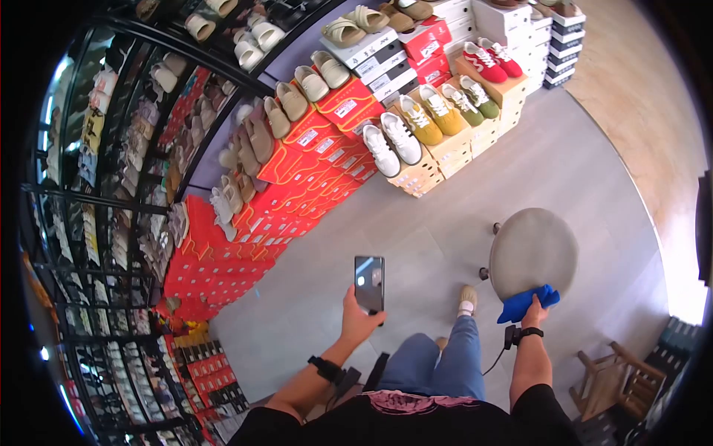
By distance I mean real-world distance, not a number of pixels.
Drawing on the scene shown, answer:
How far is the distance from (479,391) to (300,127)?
3.306 ft

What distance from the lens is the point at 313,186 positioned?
3.721ft

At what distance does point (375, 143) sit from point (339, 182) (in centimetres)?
48.4

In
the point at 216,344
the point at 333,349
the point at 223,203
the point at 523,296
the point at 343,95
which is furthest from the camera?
the point at 216,344

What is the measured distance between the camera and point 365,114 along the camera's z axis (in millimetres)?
784

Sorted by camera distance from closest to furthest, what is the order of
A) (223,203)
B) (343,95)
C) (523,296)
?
(523,296), (343,95), (223,203)

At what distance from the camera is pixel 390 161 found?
2.583 ft

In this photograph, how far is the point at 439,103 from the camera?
2.284 ft

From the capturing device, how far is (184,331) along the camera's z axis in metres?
1.841

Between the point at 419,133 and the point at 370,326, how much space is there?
2.152 ft

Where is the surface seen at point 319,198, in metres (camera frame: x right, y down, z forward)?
(-0.263, -0.168, 1.255)

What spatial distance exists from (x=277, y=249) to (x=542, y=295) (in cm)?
151.7

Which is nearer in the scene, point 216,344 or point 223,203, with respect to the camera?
point 223,203

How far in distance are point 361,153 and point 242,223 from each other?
724 millimetres

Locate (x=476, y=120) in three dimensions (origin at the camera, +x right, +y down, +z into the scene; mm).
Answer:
(444, -437, 774)

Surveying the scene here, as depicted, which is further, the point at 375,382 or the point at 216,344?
the point at 216,344

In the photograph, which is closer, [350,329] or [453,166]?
[350,329]

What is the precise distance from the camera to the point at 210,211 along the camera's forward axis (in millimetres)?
1063

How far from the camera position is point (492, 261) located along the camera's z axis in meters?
0.610

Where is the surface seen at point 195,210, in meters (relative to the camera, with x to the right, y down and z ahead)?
(-0.944, -0.103, 1.003)

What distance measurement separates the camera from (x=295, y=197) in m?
1.126

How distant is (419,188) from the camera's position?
1091 mm

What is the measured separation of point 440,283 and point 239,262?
126.4cm
